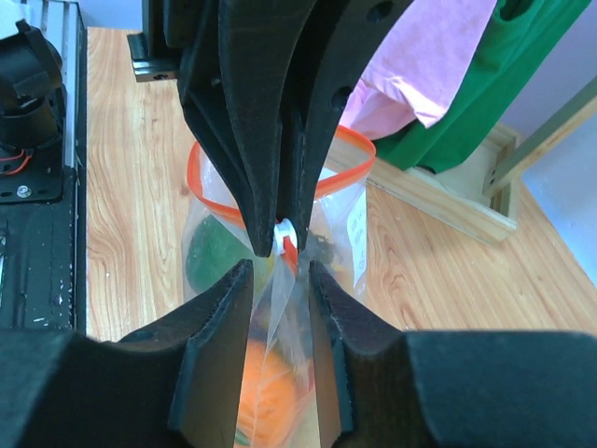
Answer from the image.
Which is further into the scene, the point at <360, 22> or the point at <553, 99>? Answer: The point at <553, 99>.
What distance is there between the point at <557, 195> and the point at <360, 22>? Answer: 0.675 metres.
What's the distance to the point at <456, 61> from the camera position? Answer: 0.302 metres.
